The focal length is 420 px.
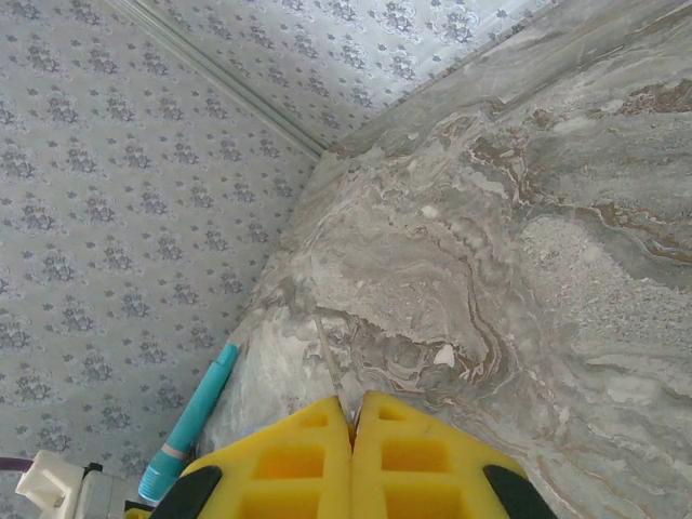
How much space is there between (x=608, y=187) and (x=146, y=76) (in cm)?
78.3

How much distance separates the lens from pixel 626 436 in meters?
0.21

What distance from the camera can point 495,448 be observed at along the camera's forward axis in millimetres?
258

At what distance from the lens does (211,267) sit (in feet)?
2.62

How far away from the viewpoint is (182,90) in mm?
801

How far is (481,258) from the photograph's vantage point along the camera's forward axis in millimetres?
355

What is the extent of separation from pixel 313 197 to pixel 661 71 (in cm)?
57.8

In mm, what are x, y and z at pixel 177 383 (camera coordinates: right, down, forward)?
(-302, 221, 745)

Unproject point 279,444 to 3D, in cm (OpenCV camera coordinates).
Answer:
(-1.2, 3.2, 7.2)

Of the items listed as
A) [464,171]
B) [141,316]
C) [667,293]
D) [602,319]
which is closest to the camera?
[667,293]

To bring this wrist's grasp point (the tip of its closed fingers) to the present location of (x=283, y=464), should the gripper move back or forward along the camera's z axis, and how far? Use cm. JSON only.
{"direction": "back", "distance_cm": 2.1}

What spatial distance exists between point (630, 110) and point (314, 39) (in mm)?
529

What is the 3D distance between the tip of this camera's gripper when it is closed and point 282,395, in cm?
43.0

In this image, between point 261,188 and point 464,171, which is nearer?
point 464,171

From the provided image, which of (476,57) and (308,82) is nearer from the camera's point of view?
(476,57)

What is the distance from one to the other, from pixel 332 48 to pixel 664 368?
65.5cm

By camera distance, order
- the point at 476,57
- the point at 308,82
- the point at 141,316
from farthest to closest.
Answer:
the point at 308,82 > the point at 141,316 > the point at 476,57

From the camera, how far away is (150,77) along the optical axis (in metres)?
0.77

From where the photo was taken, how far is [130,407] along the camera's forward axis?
2.303ft

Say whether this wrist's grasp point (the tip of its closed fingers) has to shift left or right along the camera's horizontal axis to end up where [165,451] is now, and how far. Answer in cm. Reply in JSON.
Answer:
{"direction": "left", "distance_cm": 26.0}

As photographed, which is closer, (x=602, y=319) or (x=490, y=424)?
(x=602, y=319)

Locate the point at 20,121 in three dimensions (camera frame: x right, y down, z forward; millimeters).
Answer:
(-521, -218, 663)

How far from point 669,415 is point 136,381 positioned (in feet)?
2.42

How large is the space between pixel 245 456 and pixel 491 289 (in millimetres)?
290

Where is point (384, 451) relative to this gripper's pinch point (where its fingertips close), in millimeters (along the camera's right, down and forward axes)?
(5, -3, -23)

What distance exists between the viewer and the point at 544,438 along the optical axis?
0.24 metres

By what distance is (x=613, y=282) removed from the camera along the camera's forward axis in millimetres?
254
